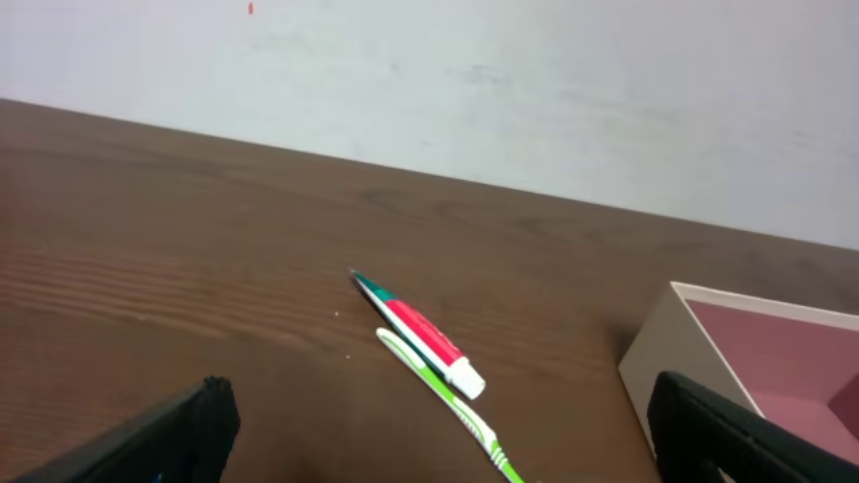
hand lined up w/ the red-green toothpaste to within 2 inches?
No
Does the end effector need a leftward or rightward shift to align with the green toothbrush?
Left
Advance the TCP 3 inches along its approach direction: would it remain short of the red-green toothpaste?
Yes
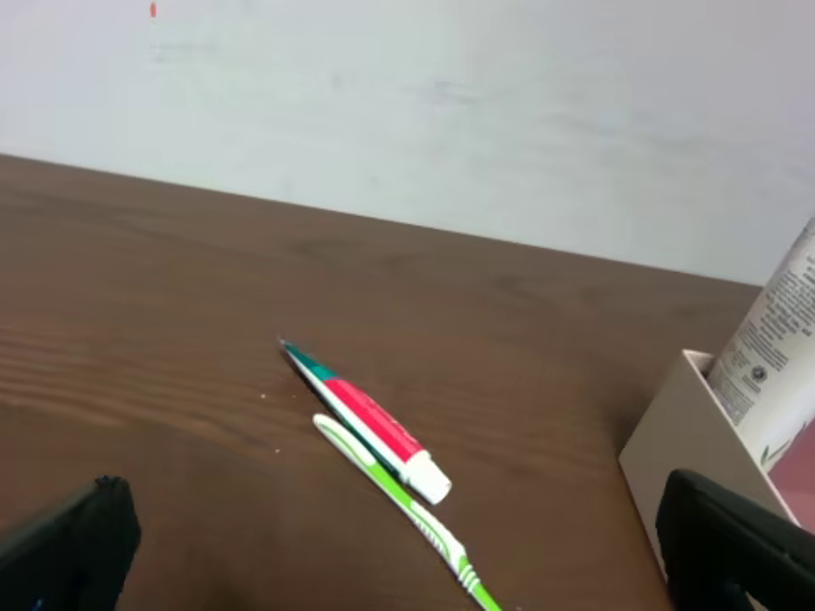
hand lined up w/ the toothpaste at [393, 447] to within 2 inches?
No
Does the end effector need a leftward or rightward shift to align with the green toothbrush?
Right
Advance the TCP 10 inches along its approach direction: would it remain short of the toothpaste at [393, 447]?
No
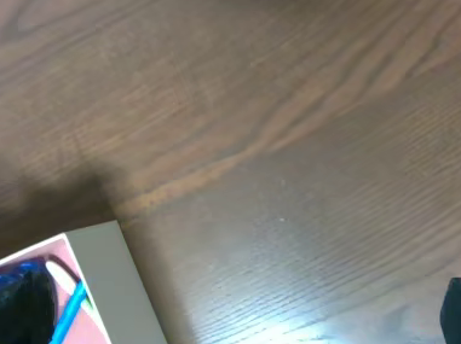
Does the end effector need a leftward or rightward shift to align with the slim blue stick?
Left
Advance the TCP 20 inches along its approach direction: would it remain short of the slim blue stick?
No
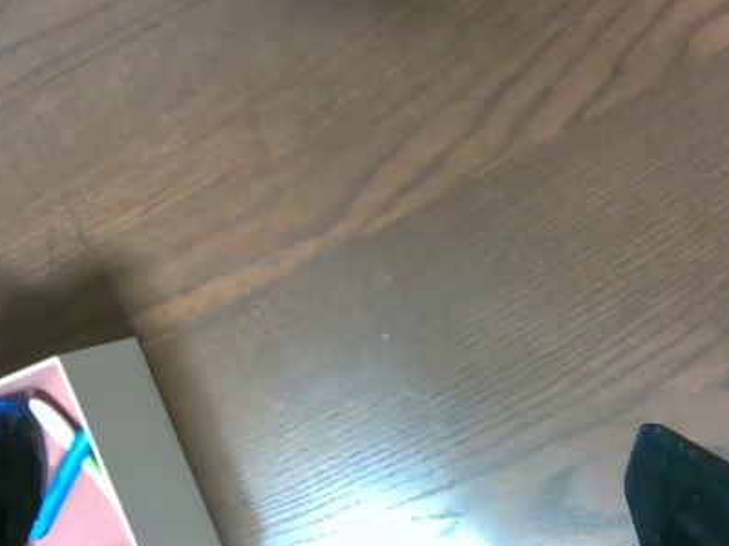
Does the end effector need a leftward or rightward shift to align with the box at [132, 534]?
Left
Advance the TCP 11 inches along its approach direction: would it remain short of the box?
No
